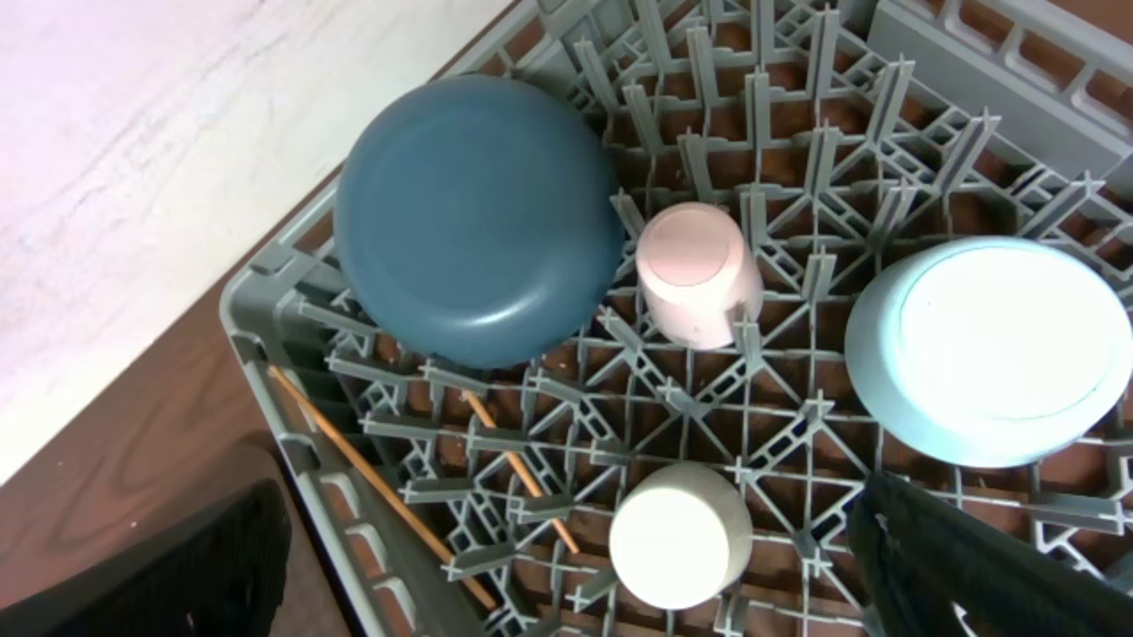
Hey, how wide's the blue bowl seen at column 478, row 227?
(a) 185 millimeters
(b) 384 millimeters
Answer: (a) 185 millimeters
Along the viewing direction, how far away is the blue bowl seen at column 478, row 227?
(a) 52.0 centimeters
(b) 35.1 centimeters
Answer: (b) 35.1 centimeters
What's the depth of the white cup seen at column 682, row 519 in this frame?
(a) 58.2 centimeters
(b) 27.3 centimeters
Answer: (b) 27.3 centimeters
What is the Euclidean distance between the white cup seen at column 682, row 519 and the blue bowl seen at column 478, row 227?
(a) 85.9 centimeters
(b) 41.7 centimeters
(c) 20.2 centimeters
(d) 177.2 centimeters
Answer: (c) 20.2 centimeters
